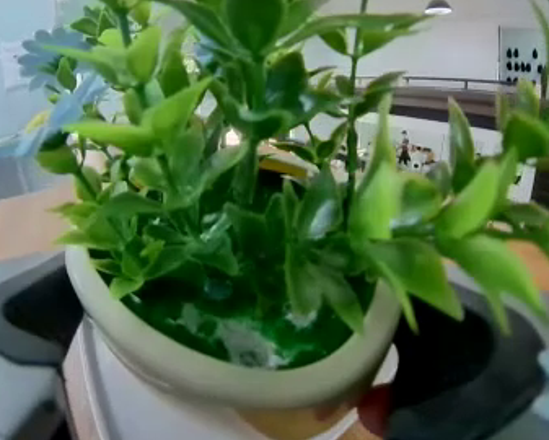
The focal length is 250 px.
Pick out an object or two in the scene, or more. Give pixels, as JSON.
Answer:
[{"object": "potted flower", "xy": [245, 204]}]

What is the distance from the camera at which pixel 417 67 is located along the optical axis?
511.1 centimetres

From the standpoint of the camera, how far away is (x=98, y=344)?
0.247 metres

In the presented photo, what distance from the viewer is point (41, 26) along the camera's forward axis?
1255mm

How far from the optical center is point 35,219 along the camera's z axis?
454mm

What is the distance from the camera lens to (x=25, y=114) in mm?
1599

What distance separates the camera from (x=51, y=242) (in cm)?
40.0

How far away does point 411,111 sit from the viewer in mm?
582

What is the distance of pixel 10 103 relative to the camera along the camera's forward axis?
4.744 feet
